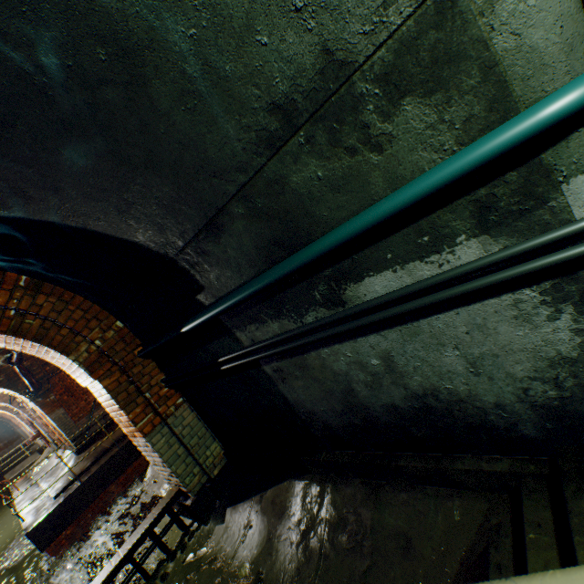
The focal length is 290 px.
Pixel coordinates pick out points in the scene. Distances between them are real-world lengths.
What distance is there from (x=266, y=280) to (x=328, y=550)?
256 cm

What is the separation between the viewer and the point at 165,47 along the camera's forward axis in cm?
143

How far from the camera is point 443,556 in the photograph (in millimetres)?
2082

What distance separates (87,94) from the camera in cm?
165

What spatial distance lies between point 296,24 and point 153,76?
797mm

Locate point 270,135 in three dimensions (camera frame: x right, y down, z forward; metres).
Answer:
(-0.12, -0.88, 1.65)

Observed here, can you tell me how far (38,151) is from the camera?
1.98 m

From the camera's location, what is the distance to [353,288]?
6.54 feet

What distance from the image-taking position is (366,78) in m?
1.33

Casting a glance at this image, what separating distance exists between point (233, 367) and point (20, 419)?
21968 mm

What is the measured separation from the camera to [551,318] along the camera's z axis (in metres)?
1.50

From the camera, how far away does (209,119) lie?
1678 millimetres

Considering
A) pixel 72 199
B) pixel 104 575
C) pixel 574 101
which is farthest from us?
pixel 104 575

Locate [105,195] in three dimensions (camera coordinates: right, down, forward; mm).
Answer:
(-1467, -757, 2295)

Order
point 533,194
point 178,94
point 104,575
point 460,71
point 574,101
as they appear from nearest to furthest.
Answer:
point 574,101 → point 460,71 → point 533,194 → point 178,94 → point 104,575

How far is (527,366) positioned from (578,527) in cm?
77

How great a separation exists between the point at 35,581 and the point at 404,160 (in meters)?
26.4

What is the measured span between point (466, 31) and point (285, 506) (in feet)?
13.5

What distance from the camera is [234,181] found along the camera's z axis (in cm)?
193

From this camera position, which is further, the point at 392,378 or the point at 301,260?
the point at 392,378

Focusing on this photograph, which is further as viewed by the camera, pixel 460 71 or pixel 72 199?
pixel 72 199

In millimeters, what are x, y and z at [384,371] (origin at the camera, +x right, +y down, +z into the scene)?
(703, 606, 2215)

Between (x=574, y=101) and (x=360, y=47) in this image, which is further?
(x=360, y=47)
